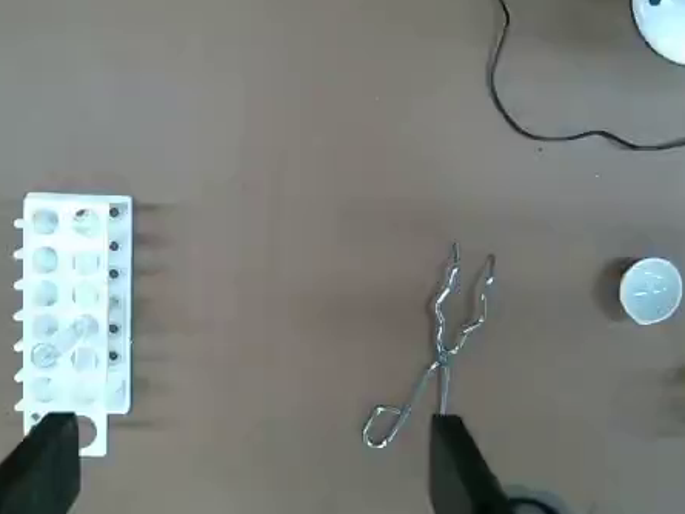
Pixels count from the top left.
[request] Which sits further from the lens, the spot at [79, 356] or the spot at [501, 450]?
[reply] Seen from the camera, of the spot at [501, 450] and the spot at [79, 356] the further one is the spot at [501, 450].
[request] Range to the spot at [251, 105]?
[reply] The depth at the spot at [251, 105] is 57.1 centimetres.
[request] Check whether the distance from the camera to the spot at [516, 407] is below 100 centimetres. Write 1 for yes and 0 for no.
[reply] 1
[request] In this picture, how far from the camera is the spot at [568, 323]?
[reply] Along the camera's viewing axis, the spot at [568, 323] is 64.9 centimetres out.
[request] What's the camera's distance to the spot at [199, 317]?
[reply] In camera coordinates, the spot at [199, 317] has a depth of 59.6 centimetres.
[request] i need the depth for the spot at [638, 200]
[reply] The spot at [638, 200] has a depth from the camera of 63.8 centimetres.
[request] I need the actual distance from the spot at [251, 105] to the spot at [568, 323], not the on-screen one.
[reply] In the real scene, the spot at [251, 105] and the spot at [568, 323] are separated by 39.7 centimetres, point to point.
